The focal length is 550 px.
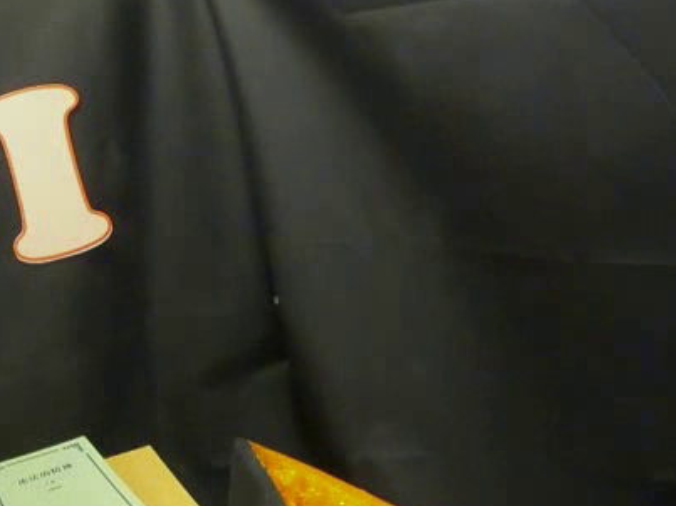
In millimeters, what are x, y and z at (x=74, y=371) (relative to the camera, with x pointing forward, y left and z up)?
(750, 399, -218)

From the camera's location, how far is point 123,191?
2.593 feet

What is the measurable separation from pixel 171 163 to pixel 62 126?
18.5 cm

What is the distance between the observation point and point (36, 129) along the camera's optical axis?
66.7cm

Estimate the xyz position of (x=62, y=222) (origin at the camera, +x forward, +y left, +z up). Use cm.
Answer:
(71.2, 40.1, 5.2)

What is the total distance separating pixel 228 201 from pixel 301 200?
0.390 feet

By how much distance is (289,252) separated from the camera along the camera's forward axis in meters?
0.876

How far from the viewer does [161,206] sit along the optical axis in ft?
2.662

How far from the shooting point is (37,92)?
662 millimetres

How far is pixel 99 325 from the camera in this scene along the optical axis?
77.1cm

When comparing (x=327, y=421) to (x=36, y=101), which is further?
(x=327, y=421)

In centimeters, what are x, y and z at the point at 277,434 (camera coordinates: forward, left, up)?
(94.3, 8.9, -37.6)

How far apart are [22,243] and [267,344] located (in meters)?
0.460

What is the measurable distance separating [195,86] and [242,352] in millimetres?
513

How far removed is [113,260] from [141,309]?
107mm

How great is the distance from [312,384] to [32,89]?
711 millimetres

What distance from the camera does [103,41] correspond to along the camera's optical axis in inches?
28.58

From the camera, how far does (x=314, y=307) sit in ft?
2.889

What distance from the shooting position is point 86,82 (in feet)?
2.357
